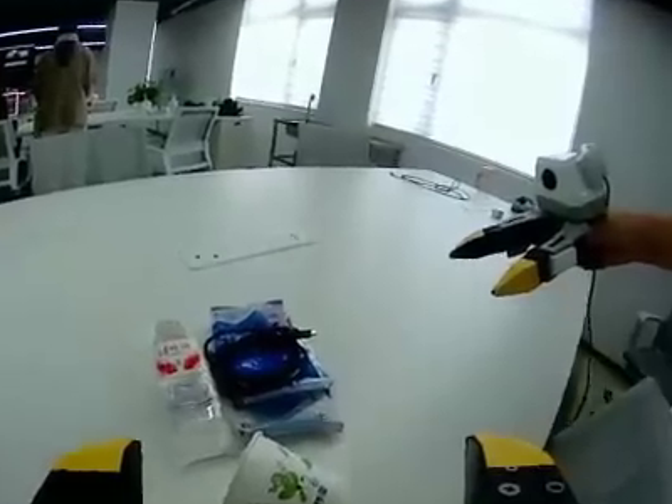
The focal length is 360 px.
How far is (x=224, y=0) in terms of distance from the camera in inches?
163.76

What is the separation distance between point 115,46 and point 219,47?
180.2 cm

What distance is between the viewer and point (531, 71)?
206.6 centimetres

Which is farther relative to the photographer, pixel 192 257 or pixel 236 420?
pixel 192 257

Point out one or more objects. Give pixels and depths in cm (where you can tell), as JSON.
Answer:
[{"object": "white table", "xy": [429, 375], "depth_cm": 44.3}, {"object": "blue packet", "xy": [293, 410], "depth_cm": 32.9}, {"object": "thin flat strip", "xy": [247, 244], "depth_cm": 69.5}, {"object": "clear little bottle", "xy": [177, 363]}, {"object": "paper cup", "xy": [281, 484], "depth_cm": 21.1}]

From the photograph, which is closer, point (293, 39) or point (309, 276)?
point (309, 276)

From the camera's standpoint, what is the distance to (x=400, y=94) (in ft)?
9.39

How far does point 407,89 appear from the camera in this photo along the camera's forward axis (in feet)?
9.21

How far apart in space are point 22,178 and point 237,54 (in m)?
3.35

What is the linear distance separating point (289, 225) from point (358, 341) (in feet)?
1.37

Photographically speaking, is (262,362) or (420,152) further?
(420,152)

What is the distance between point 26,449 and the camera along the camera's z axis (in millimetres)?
196

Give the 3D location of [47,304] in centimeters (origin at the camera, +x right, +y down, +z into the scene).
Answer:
(-41.8, 6.7, 38.6)

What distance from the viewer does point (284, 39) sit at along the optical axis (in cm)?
361.8

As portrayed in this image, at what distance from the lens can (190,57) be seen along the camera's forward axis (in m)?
4.89

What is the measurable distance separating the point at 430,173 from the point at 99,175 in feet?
5.99

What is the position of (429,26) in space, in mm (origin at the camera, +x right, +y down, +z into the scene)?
(825, -1927, 2492)

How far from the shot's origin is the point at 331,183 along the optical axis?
4.306 feet
